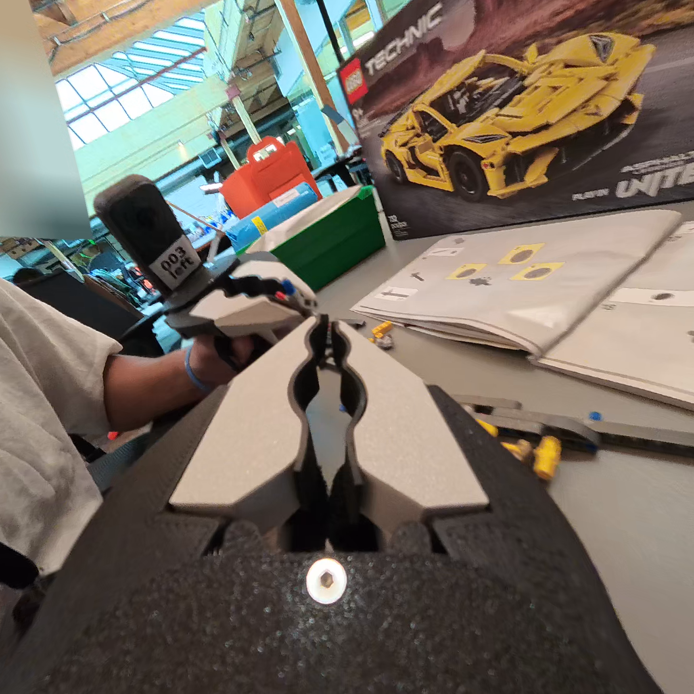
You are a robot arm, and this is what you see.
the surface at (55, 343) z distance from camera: 344 millimeters
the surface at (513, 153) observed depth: 384 millimeters
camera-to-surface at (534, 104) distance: 346 millimeters
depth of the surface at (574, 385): 212 millimeters
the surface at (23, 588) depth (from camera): 194 millimeters
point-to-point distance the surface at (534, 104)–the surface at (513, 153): 47 millimeters
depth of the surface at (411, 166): 482 millimeters
